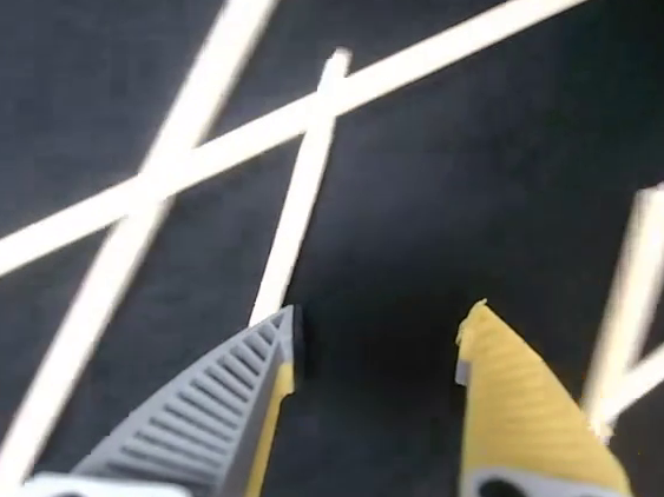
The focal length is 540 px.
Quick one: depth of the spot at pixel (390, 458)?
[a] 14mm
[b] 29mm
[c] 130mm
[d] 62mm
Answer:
c
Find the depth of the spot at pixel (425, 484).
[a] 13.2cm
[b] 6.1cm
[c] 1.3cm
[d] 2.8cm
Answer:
a
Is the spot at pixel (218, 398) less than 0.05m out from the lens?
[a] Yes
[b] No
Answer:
b
